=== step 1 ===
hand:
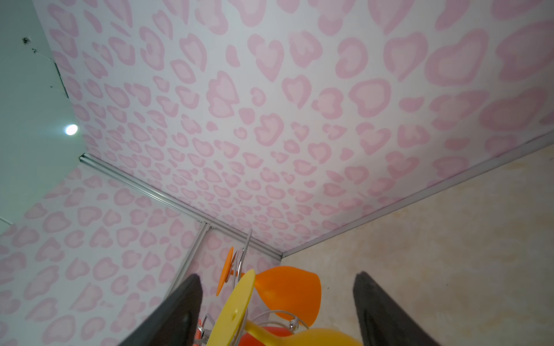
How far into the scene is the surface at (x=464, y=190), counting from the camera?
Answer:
About 369 mm.
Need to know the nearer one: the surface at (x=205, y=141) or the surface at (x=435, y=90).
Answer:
The surface at (x=435, y=90).
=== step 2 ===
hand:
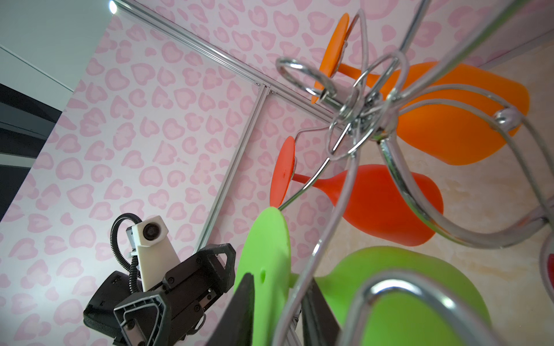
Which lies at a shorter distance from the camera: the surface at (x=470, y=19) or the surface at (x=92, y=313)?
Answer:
The surface at (x=92, y=313).
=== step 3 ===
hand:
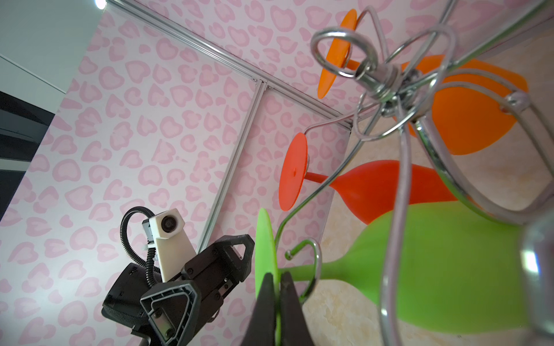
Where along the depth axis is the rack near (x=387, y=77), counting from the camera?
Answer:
About 93 mm.
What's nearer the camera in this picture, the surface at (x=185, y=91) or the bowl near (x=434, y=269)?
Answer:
The bowl near (x=434, y=269).
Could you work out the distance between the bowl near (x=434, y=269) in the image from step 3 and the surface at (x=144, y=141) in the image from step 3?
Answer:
About 776 mm.
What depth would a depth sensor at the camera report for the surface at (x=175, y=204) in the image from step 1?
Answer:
About 865 mm.
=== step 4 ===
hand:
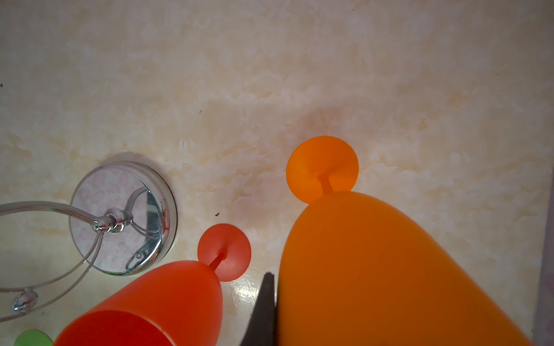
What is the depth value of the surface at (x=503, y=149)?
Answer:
About 234 mm.
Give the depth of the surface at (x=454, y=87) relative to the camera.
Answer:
About 237 mm.
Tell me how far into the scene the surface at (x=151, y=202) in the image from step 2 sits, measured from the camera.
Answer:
About 652 mm.
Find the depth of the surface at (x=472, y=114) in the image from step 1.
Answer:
About 330 mm.
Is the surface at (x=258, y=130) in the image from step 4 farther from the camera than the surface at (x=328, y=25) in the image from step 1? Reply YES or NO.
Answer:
NO.
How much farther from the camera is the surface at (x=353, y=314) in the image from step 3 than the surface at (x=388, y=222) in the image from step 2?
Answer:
263 mm.
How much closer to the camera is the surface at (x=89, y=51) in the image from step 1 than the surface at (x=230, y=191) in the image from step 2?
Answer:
244 mm.
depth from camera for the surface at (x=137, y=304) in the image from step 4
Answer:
About 104 mm.
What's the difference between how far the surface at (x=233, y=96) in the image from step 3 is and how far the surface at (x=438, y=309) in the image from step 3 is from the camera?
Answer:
About 626 mm.
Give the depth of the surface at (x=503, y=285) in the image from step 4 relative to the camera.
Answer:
About 238 mm.
